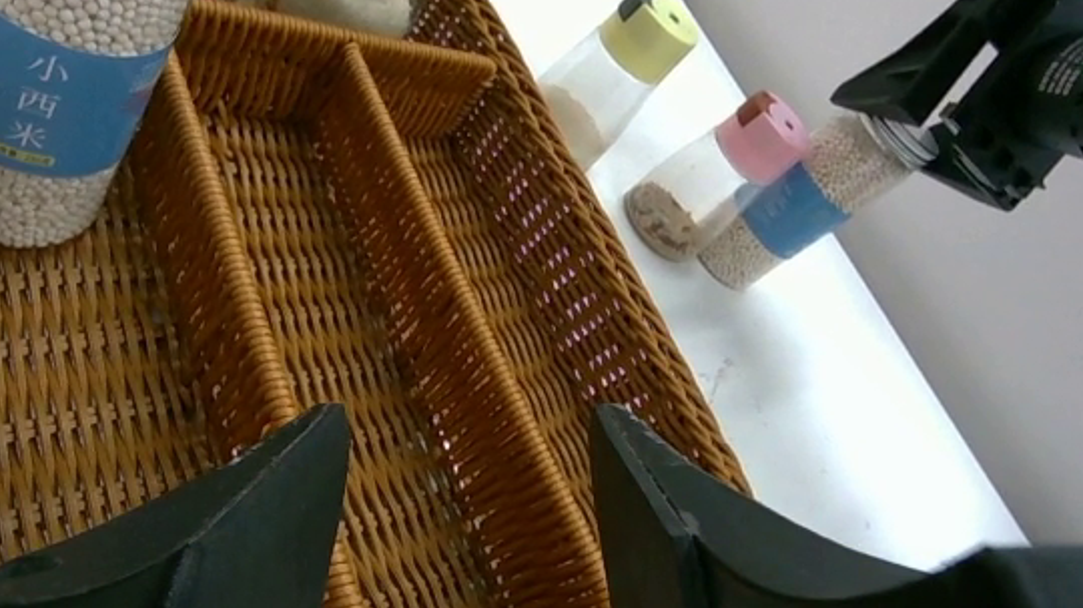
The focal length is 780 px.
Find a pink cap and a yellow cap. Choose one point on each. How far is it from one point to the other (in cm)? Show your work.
Pink cap: at (761, 137), depth ≈ 44.7 cm
Yellow cap: at (650, 33), depth ≈ 42.5 cm
Offset in the image plane ≈ 8.5 cm
Depth offset = 44.7 - 42.5 = 2.2 cm
Total distance = √(offset in the image plane² + depth offset²) = √(8.5² + 2.2²) = 8.8 cm
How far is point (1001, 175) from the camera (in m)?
0.41
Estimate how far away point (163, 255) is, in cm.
27.3
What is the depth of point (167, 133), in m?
0.26
